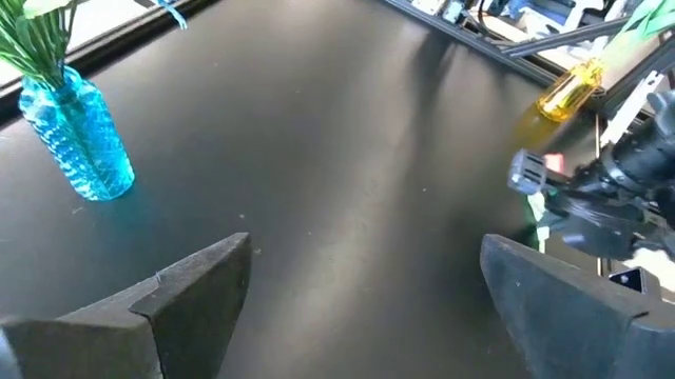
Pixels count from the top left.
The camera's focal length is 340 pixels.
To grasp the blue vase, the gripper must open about 0.056 m.
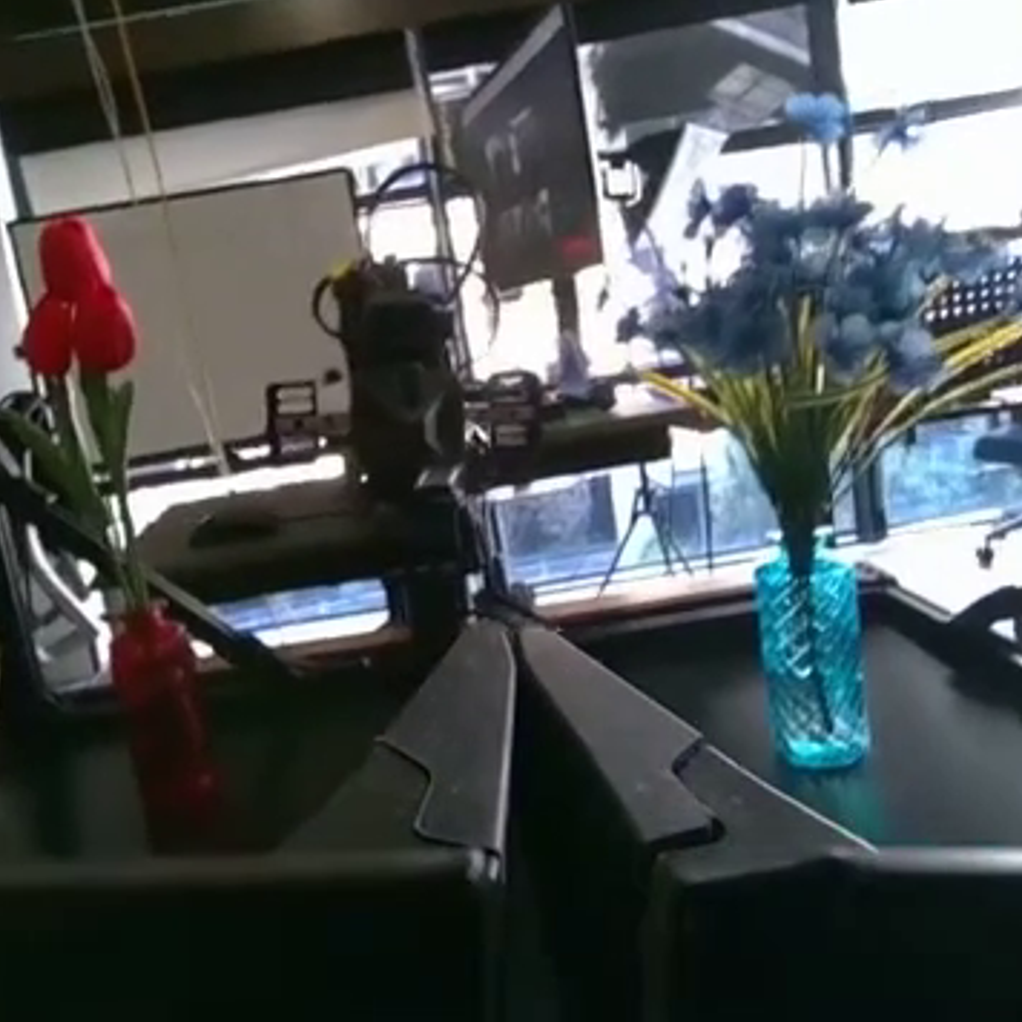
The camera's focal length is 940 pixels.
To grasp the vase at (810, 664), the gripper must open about 0.054 m.
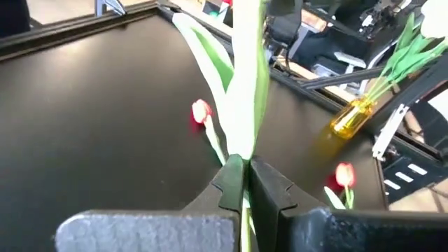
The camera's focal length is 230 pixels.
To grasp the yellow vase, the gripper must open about 0.059 m.
